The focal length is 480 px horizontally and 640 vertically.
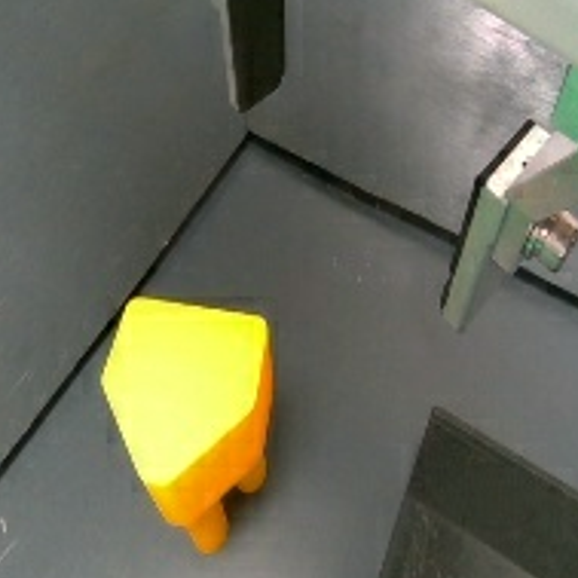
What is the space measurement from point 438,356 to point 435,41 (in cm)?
16.9

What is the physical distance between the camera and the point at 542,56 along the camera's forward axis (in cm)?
30.7

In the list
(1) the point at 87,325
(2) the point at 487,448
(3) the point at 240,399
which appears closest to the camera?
(3) the point at 240,399

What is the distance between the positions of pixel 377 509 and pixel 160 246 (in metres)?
0.20

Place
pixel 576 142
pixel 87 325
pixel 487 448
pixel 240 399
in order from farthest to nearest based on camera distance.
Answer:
pixel 87 325 → pixel 487 448 → pixel 240 399 → pixel 576 142

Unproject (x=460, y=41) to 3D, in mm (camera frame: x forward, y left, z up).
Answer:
(328, -121, 132)

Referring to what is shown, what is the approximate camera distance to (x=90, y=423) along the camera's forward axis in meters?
0.30

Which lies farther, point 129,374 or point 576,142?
point 129,374

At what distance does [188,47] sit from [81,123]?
0.10 metres

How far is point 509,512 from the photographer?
24.3cm

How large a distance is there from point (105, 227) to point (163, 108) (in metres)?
0.08

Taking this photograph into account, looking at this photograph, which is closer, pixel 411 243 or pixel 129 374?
pixel 129 374

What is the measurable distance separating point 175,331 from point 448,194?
225 millimetres

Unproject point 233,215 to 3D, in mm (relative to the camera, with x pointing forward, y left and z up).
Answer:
(373, 42, 43)

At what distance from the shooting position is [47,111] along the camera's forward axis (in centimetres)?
30.5

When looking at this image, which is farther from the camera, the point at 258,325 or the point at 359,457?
the point at 359,457

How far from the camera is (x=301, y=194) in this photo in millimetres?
381

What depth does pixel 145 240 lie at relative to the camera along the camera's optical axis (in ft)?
1.12

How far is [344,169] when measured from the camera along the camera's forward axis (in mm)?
375

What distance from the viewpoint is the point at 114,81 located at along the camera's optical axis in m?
0.33

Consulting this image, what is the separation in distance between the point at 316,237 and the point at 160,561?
0.19m

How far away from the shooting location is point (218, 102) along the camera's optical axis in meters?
0.39

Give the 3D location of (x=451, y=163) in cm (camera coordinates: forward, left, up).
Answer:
(34.1, -11.8, 6.9)
